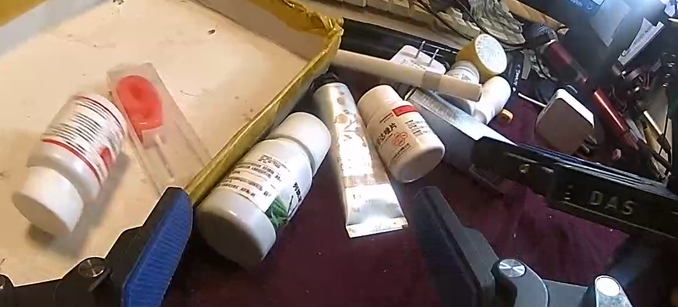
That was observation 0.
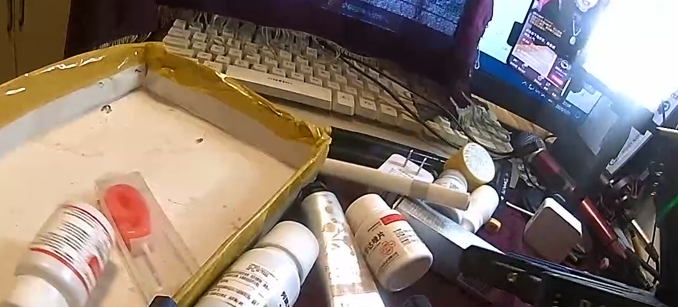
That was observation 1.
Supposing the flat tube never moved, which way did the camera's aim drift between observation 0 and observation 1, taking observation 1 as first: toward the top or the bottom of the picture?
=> The bottom
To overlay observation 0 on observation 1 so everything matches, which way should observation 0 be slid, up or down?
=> Down
